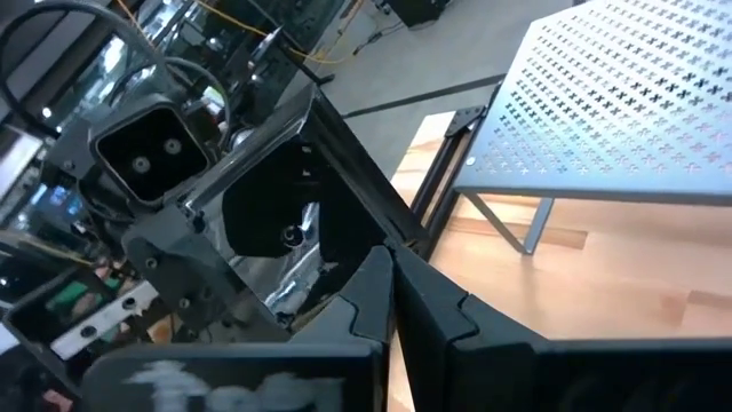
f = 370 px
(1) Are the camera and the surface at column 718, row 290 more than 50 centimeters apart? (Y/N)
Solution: N
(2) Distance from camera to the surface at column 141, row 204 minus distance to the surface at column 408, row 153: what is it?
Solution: -55.5 centimeters
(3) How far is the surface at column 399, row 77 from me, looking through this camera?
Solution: 306.7 centimeters
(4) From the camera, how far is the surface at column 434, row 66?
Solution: 273.1 centimeters
